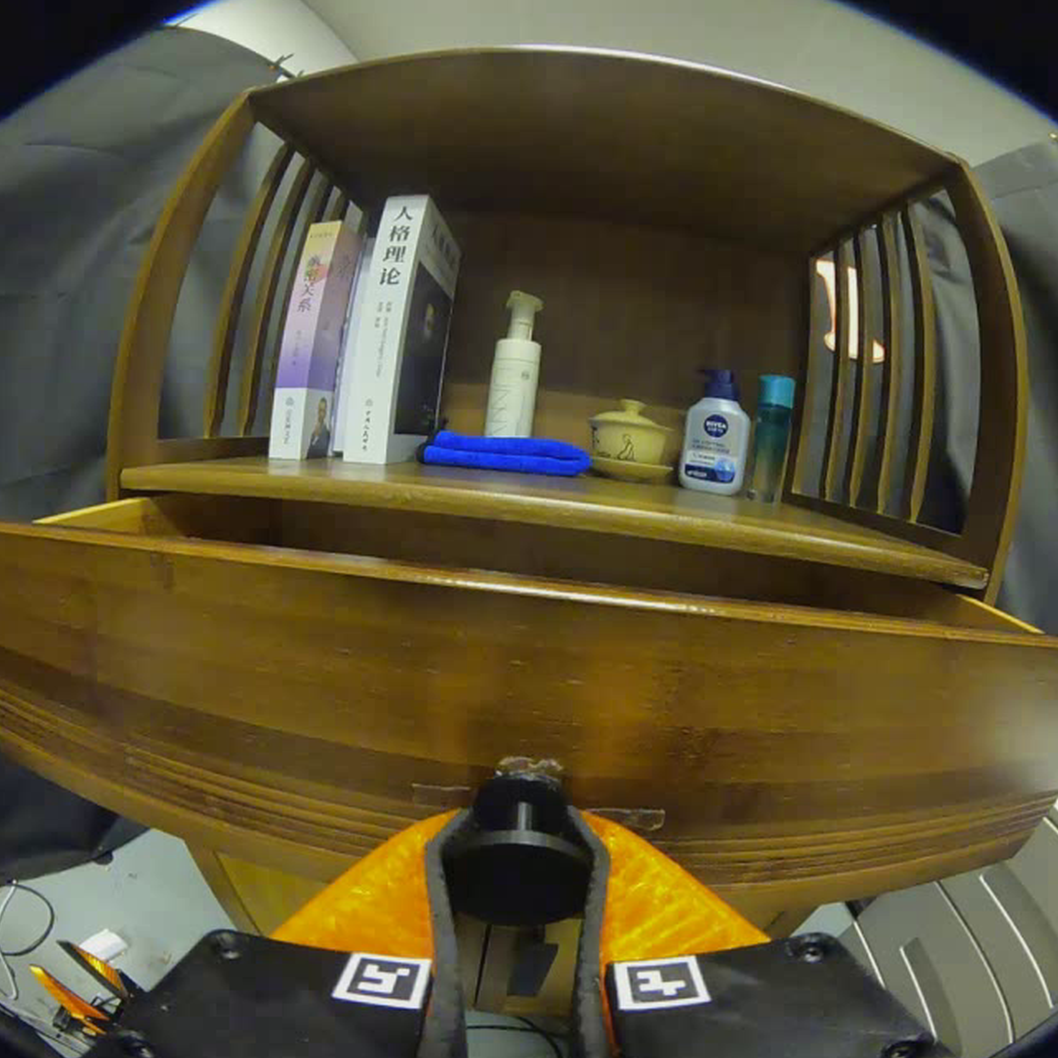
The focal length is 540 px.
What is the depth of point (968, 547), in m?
0.25
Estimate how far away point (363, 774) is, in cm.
14.7
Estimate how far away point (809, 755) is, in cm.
14.1
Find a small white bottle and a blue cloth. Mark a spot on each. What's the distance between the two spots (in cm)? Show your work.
Small white bottle: pixel (515, 360), depth ≈ 44.2 cm
Blue cloth: pixel (524, 454), depth ≈ 42.0 cm
Difference across the image ≈ 11.4 cm
Depth difference = 44.2 − 42.0 = 2.2 cm
Distance = √(difference across the image² + depth difference²) = √(11.4² + 2.2²) = 11.6 cm
